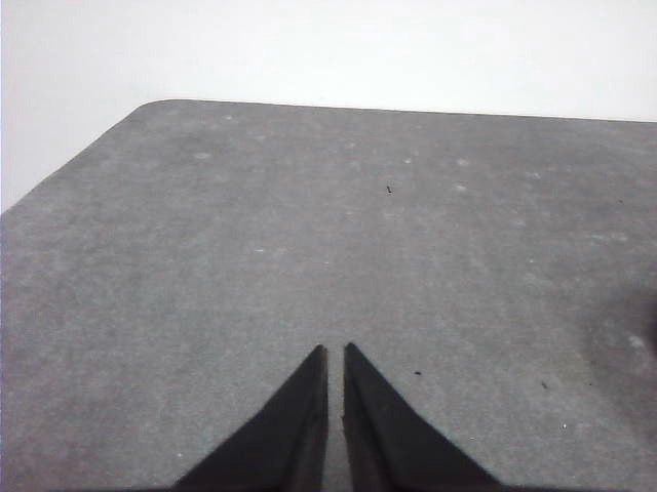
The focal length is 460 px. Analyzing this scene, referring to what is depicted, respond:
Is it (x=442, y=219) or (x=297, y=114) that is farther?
(x=297, y=114)

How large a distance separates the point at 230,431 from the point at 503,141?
0.524m

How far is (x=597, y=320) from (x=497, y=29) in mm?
490

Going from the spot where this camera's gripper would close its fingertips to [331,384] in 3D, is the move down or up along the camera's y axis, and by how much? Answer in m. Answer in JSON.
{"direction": "down", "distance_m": 0.050}

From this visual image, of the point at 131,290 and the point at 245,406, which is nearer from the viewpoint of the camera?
the point at 245,406

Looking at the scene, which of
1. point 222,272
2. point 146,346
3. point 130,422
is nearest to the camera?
point 130,422

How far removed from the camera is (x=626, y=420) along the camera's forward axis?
0.833ft

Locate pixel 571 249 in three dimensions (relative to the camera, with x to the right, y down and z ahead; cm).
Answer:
(20.1, 0.3, 40.0)

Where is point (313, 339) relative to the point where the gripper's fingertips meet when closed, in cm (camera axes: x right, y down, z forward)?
(-1.5, 3.0, 17.3)

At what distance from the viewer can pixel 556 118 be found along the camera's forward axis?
0.713 meters

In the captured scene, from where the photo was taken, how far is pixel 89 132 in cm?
72.5

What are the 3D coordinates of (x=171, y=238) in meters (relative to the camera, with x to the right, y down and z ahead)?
(-0.137, -0.007, 0.390)

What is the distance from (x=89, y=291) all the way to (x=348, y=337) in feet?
0.606

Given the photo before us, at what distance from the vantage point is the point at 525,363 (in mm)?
286

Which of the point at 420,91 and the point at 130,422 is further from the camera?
the point at 420,91

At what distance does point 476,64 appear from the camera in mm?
683

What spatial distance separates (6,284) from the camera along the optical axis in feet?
1.089

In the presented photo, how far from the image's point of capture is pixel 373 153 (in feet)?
1.869

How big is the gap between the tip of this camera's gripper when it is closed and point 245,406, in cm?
15.0

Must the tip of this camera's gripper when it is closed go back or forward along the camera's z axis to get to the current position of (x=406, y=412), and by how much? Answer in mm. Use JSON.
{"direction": "back", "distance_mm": 37}

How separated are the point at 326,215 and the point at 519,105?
1.469 feet

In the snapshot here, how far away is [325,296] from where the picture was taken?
0.333 metres

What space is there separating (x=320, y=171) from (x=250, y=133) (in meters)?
0.148

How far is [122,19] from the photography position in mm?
648

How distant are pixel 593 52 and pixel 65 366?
2.455ft

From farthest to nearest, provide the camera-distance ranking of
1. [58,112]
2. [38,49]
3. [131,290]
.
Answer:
[58,112] → [38,49] → [131,290]

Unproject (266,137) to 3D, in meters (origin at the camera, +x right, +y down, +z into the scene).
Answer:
(-0.090, -0.140, 0.601)
